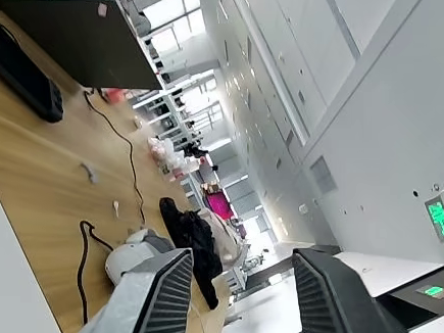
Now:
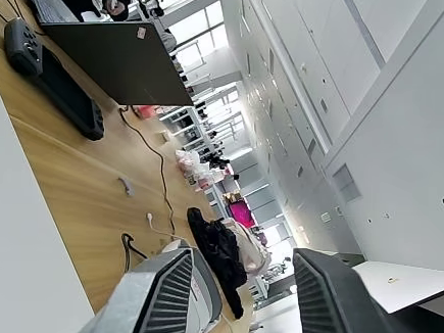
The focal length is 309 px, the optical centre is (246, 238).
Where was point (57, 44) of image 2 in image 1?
[13, 20]
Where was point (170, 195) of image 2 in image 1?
[141, 184]
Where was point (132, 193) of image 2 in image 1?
[96, 180]
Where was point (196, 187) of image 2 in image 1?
[170, 177]
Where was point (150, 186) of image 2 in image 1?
[118, 174]
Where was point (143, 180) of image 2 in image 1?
[110, 167]
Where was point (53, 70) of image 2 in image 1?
[4, 47]
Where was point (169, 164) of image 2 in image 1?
[141, 152]
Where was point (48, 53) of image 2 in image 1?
[0, 28]
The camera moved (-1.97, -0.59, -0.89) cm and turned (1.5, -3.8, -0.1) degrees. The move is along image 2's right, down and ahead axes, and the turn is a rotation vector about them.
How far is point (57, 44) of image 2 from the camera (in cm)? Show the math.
Match in image 1: (13, 20)
Lens distortion: small
Without the rotation = (13, 20) rotated by (-1.5, 3.8, 0.1) degrees = (48, 41)
Disparity in x = 48 − 57 = -9 px, too small to triangulate
Estimated depth ≈ 66.9 cm
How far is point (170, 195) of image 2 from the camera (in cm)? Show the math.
Match in image 1: (141, 184)
Lens distortion: small
Without the rotation = (141, 184) rotated by (-1.5, 3.8, 0.1) degrees = (164, 193)
Disparity in x = 164 − 170 = -6 px, too small to triangulate
Estimated depth ≈ 103.9 cm
